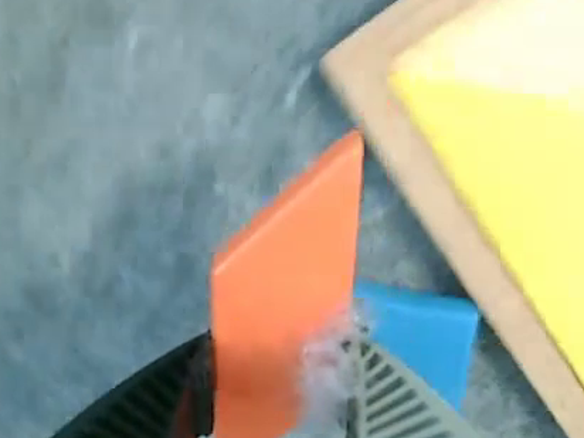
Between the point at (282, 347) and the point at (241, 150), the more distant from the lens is the point at (241, 150).
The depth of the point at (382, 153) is 14.7 centimeters.
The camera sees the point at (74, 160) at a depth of 16.3 centimeters.
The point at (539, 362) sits 15.7 centimeters from the camera.
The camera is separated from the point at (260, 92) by 15.5 centimeters.
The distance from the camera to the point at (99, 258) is 16.9 centimeters.
